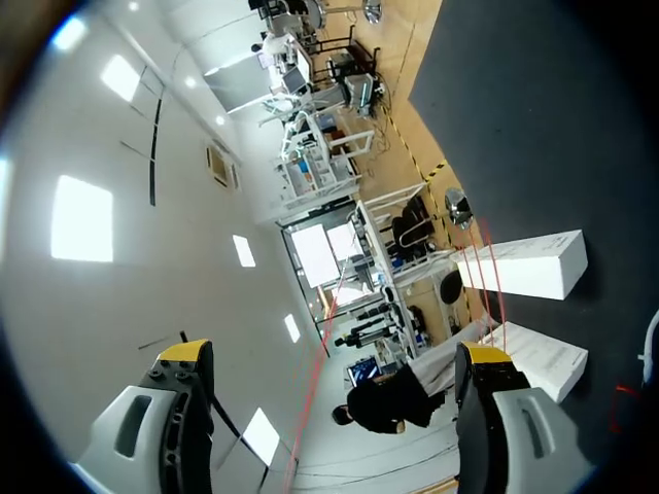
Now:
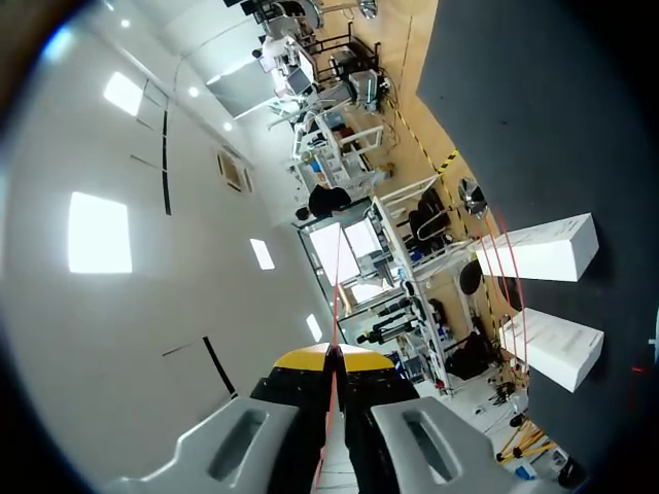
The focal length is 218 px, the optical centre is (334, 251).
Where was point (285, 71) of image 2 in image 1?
[282, 69]
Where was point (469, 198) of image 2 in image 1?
[454, 207]
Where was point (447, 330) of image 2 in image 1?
[425, 338]
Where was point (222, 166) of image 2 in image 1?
[211, 160]
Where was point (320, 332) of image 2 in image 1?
[298, 333]
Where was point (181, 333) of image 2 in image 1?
[158, 327]
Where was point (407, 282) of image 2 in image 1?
[387, 288]
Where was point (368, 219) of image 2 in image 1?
[351, 223]
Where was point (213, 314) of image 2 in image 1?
[191, 309]
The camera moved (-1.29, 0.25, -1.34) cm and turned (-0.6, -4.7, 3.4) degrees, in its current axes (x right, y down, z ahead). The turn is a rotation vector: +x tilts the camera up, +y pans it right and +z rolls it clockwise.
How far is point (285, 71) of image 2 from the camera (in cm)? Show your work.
In image 1: (282, 69)
Lens distortion: too large to triangulate
Estimated depth ≈ 363.4 cm
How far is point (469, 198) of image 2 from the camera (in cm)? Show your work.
In image 1: (454, 207)
Lens distortion: too large to triangulate
Estimated depth ≈ 151.8 cm
